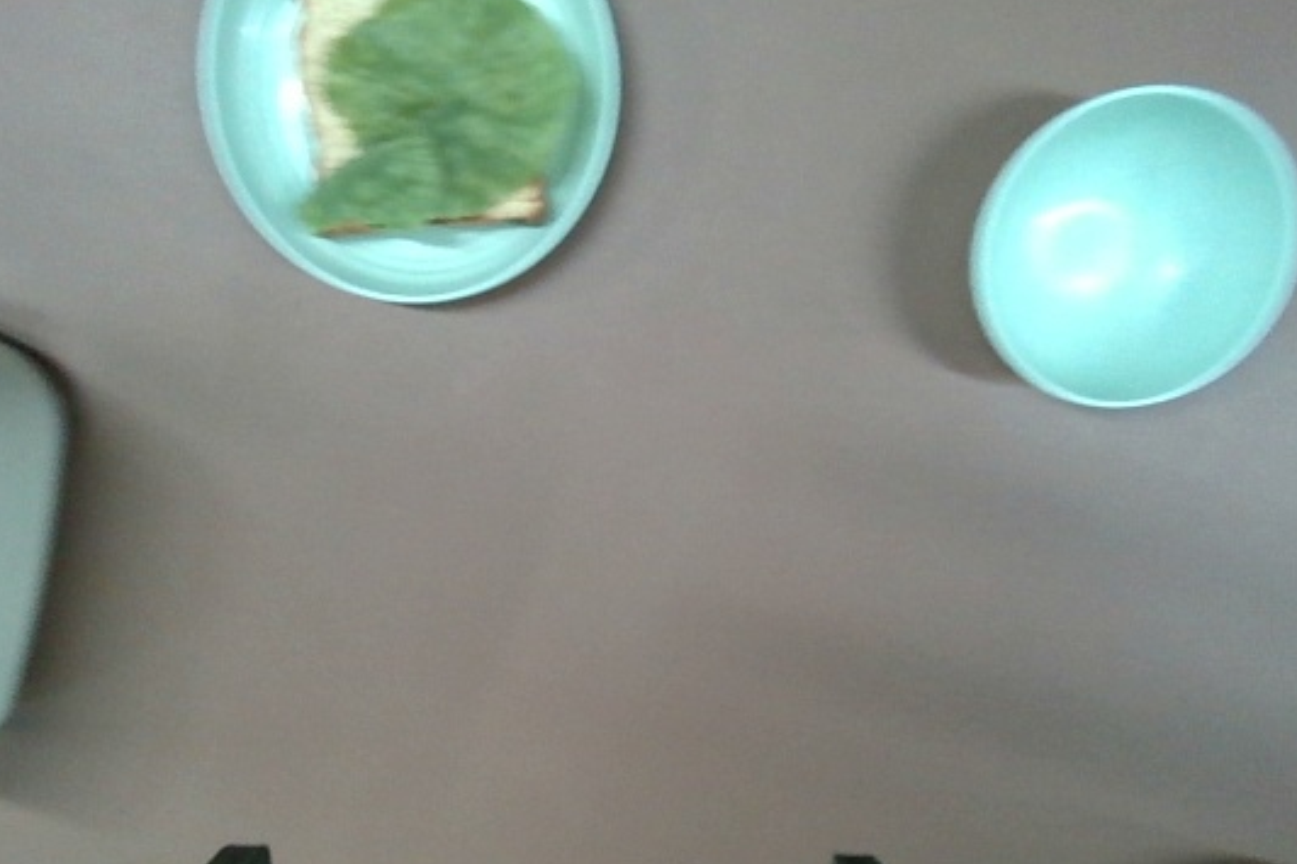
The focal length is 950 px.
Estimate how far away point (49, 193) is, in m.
0.495
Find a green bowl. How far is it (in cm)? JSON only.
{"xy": [1142, 227], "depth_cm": 44.6}
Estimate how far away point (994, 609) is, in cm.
51.4
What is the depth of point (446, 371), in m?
0.504
